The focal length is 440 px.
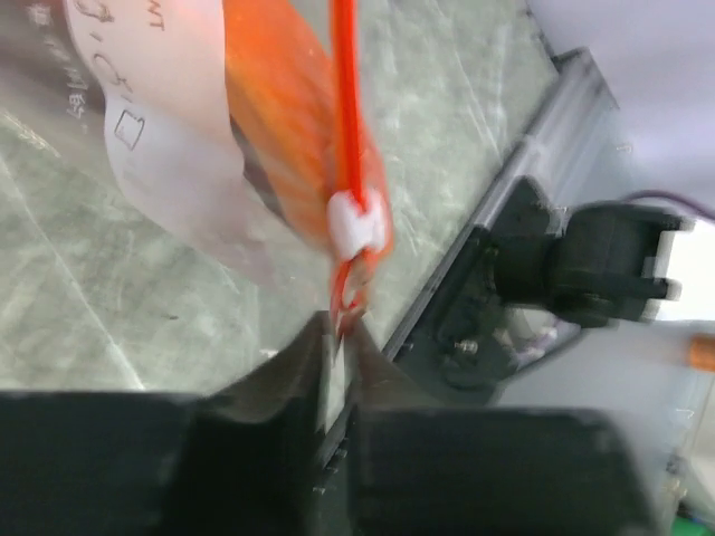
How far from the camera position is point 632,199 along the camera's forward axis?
562 millimetres

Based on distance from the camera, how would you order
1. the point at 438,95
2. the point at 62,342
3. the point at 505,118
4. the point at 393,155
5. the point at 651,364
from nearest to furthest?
the point at 62,342 < the point at 393,155 < the point at 438,95 < the point at 505,118 < the point at 651,364

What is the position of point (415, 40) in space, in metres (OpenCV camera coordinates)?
(0.050, -0.196, 0.369)

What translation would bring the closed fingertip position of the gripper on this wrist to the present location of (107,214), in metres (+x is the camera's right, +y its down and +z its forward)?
(-0.136, -0.050, 0.099)

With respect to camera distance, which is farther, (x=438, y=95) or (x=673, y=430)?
(x=673, y=430)

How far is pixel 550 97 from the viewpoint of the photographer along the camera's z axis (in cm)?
47.2

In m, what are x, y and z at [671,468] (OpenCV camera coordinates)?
(0.454, 0.284, 0.622)

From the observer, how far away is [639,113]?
52.9cm

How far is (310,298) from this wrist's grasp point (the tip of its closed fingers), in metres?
0.171

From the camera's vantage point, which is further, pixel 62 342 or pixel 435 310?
pixel 435 310

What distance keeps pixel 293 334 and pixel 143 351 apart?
0.097m

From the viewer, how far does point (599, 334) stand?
52.5 cm

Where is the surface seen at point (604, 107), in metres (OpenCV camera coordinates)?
(0.302, -0.198, 0.525)

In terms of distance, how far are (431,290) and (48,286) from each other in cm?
27.3

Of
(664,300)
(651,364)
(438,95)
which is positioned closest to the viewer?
(664,300)

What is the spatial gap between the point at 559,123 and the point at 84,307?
18.78 inches

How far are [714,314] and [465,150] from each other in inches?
8.98

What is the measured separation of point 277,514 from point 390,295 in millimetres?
300

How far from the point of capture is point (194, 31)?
0.098 m

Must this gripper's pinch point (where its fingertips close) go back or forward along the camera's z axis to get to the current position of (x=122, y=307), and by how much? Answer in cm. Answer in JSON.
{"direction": "forward", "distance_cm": 10.4}

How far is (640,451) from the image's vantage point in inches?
23.02

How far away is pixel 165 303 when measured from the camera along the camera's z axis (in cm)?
26.5

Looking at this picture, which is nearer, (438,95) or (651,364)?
(438,95)

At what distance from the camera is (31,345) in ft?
0.754

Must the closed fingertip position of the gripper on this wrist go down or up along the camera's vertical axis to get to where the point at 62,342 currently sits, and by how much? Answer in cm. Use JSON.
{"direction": "down", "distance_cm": 2.1}

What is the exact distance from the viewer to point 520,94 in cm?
44.6

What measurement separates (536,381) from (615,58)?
376 millimetres
